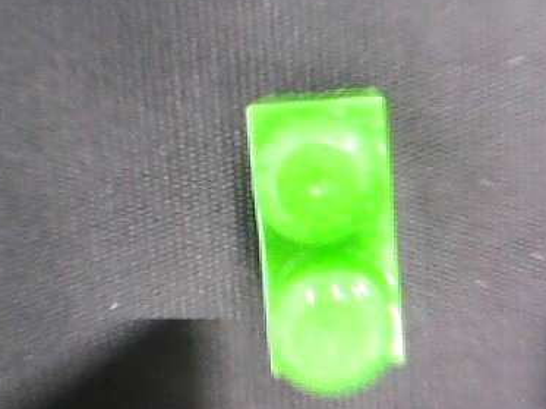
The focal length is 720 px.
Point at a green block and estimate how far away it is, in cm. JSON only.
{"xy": [318, 147], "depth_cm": 15.1}
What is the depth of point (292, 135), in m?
0.15
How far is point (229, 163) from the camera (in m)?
0.20
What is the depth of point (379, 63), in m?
0.19
